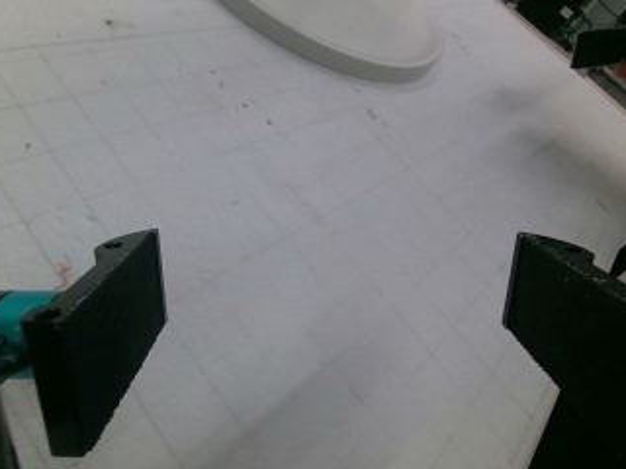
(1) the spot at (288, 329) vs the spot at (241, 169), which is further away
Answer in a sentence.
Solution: I think the spot at (241, 169).
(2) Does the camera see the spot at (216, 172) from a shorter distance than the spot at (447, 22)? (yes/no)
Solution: Yes
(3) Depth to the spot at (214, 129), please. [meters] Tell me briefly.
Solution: Roughly 0.189 m.
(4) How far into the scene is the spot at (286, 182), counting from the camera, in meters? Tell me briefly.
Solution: Maybe 0.190 m.
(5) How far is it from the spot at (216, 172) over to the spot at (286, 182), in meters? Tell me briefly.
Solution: Best guess: 0.032 m.
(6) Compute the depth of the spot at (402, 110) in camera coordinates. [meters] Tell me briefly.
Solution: 0.271 m from the camera.
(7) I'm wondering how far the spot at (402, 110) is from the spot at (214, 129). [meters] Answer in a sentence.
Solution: It comes to 0.133 m.
